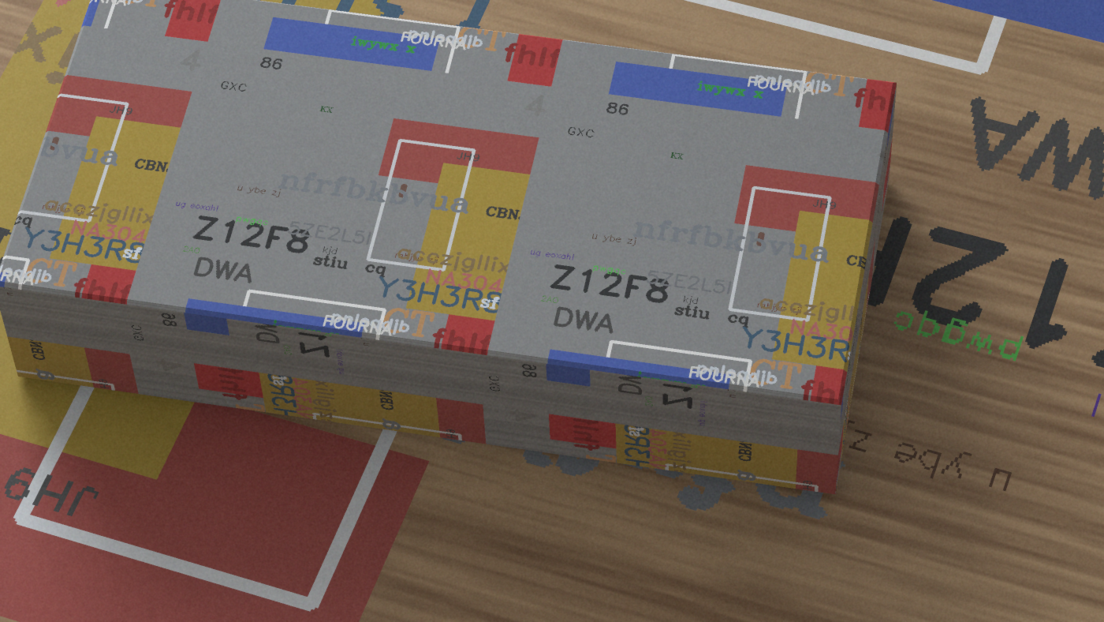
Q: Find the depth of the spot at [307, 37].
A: about 78.2 cm
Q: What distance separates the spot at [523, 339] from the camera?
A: about 73.5 cm
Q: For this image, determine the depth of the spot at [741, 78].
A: about 77.2 cm
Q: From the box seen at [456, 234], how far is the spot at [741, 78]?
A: about 7.3 cm
